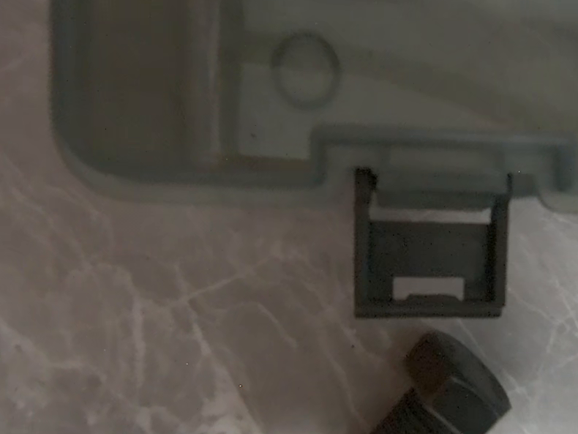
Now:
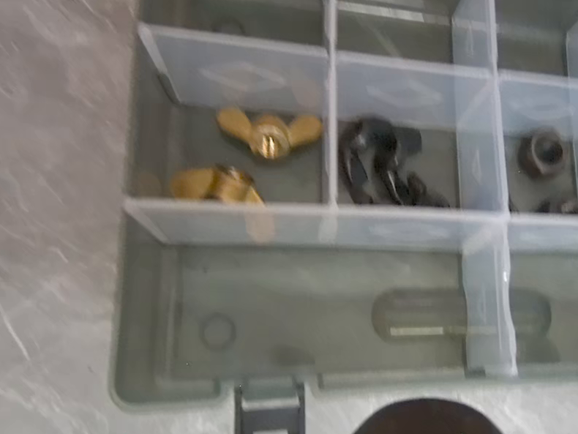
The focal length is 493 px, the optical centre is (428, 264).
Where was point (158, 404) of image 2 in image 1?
[187, 189]
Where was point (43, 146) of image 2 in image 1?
out of view
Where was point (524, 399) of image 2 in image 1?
out of view
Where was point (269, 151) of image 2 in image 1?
out of view
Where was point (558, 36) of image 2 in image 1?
out of view
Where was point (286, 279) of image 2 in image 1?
out of view
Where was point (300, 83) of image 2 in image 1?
out of view
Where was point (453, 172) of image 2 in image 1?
out of view
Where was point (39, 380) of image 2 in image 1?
out of view
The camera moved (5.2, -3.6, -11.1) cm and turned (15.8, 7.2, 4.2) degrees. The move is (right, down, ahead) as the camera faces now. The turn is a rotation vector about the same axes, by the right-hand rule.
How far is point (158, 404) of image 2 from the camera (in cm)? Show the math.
In image 1: (187, 189)
Lens distortion: small, but non-square pixels can throw off triangulation
Estimated depth ≈ 17.7 cm
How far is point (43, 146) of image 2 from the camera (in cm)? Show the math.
In image 1: out of view, so can't triangulate
Estimated depth ≈ 22.2 cm
